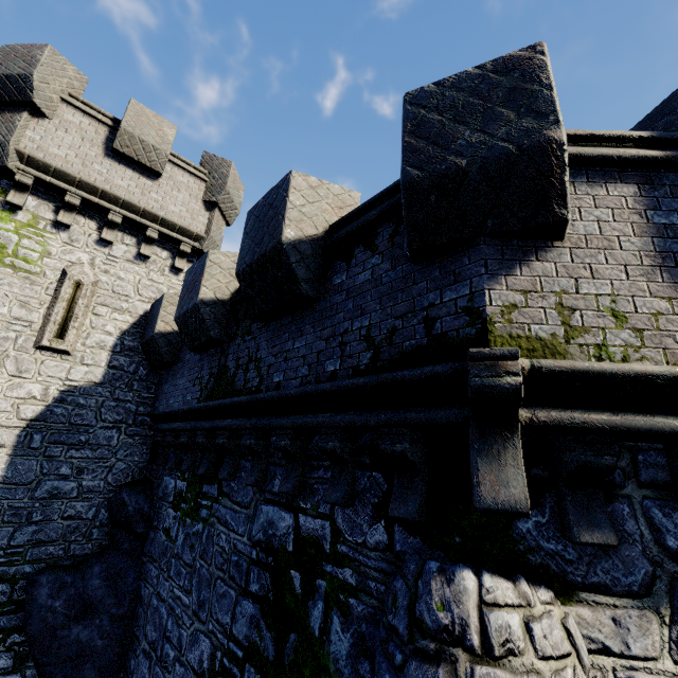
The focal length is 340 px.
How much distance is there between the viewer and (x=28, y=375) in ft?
26.6

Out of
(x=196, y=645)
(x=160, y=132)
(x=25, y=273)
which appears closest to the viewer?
(x=196, y=645)

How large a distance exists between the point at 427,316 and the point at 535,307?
904mm

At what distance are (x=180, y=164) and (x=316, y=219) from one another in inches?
350

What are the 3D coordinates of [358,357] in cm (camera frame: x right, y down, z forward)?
(22, 21, 384)

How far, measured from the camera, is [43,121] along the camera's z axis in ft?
29.4

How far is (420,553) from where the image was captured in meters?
3.21

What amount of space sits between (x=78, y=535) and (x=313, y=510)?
7.42 metres

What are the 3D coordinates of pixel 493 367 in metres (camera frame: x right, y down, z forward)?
(1.12, 0.20, 2.45)

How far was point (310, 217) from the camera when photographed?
4945 mm

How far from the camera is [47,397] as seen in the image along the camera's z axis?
827 centimetres

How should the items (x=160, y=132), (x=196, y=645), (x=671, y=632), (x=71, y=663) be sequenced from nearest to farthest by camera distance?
(x=671, y=632), (x=196, y=645), (x=71, y=663), (x=160, y=132)

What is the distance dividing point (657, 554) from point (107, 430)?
35.1 ft

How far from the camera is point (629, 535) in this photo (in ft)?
9.45

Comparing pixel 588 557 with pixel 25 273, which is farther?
pixel 25 273

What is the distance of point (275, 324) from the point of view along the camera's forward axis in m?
5.51

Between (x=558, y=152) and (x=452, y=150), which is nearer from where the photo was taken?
(x=558, y=152)

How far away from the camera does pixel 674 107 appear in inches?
354

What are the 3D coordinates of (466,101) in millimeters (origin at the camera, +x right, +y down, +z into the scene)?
(1243, -2316, 3301)

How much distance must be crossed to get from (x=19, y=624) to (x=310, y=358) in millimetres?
9108

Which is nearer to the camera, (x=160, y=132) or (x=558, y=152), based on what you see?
(x=558, y=152)

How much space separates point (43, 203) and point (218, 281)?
6.17 meters

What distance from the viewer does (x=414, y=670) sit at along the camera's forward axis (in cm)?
246
